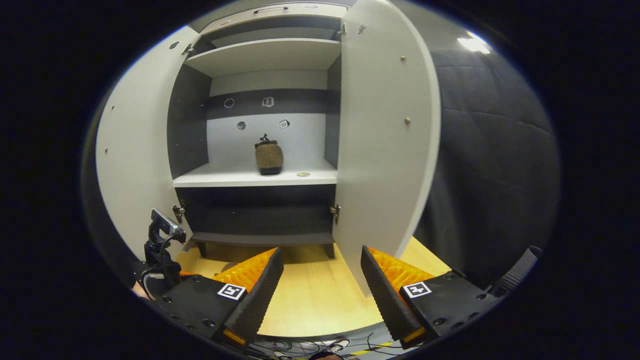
For the point at x=257, y=248 versus the point at x=317, y=187, closer to the camera is the point at x=257, y=248.
For the point at x=422, y=88 versus the point at x=385, y=290, closer to the camera is the point at x=385, y=290.
For the point at x=415, y=141 versus the point at x=430, y=95, closer to the camera is the point at x=430, y=95.
The point at x=206, y=155 has a depth from the camera of 51.7 centimetres.
